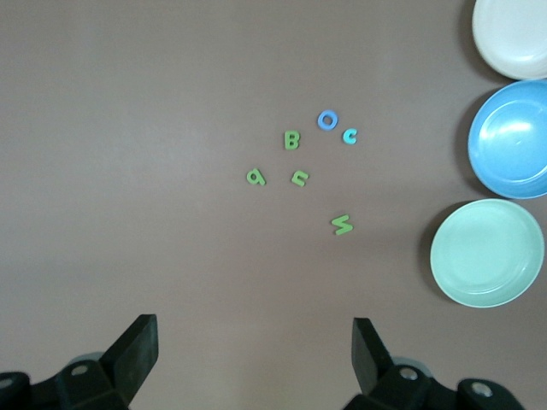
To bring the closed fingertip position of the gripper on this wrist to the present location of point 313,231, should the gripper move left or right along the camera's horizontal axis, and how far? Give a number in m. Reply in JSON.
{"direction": "right", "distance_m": 0.078}

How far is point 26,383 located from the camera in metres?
0.099

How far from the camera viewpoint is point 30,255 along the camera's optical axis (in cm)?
62.7

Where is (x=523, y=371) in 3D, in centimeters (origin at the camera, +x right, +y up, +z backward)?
(47.6, -31.5, -63.4)

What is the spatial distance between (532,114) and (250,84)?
490mm

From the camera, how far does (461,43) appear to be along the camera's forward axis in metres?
0.561

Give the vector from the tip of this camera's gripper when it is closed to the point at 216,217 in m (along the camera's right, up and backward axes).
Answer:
(-0.099, 0.046, -0.445)

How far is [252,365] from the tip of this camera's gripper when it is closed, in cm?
54.2

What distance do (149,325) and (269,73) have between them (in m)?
0.521

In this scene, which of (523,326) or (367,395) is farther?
(523,326)

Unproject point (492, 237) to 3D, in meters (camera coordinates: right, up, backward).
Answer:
(0.393, -0.053, -0.596)

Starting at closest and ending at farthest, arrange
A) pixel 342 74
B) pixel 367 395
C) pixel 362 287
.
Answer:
pixel 367 395
pixel 342 74
pixel 362 287

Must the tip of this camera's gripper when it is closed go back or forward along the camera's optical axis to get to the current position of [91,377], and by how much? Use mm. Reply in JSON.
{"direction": "back", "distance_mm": 64}

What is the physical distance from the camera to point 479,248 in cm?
60.0

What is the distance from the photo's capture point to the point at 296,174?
0.591 m

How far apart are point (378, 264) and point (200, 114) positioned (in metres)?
0.423

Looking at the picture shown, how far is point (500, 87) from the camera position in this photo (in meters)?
0.569

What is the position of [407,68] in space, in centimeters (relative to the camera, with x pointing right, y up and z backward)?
(22.6, 24.2, -56.8)

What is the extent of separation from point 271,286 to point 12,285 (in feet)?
1.646

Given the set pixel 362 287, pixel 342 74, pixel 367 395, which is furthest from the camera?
pixel 362 287

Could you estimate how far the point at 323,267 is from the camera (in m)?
0.617

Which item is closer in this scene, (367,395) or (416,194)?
(367,395)

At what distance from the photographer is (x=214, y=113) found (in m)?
0.585

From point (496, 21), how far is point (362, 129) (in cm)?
27.9

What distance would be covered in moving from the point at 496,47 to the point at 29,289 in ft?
3.131

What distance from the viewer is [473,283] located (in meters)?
0.609

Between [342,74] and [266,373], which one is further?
[266,373]
